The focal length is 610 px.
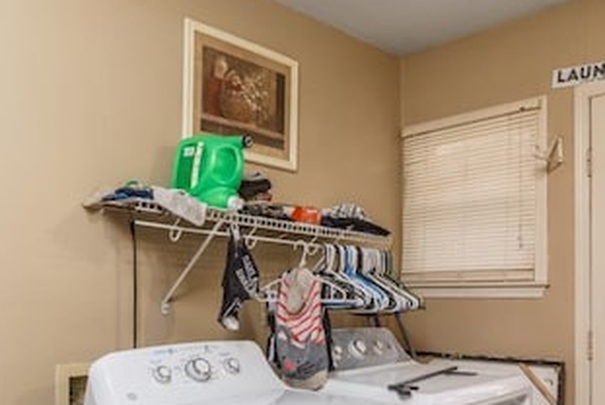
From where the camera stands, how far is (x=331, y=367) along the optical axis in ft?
7.39

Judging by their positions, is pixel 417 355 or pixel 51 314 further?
pixel 417 355

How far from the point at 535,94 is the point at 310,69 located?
100cm

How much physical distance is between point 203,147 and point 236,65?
0.56 meters

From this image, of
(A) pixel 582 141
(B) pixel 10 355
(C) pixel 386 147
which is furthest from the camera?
(C) pixel 386 147

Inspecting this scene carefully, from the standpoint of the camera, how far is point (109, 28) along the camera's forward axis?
2.16 metres

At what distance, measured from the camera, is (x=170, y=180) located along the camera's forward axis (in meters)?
2.26

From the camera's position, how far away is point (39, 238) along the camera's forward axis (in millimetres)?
1911

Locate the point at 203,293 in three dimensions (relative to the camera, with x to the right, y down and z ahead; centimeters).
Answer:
(-39, 36, 235)

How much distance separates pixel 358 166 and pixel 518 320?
104 cm

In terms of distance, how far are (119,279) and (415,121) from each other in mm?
1805

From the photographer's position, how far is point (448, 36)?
307cm

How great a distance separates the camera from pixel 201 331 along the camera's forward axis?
2.31 m

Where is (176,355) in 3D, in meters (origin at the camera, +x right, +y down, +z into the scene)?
(-0.40, 0.48, 1.86)

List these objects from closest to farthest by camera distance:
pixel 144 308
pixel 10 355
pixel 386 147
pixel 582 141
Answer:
1. pixel 10 355
2. pixel 144 308
3. pixel 582 141
4. pixel 386 147

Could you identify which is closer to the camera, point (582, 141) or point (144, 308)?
point (144, 308)

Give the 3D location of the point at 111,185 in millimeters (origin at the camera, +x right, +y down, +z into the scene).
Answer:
(-650, -49, 2105)

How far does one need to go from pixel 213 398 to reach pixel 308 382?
39cm

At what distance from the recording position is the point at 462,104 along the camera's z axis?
3.05 metres

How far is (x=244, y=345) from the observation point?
2.06 m

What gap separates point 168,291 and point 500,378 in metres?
1.25

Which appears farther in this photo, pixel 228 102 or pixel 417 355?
pixel 417 355

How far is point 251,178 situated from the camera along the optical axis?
7.23ft
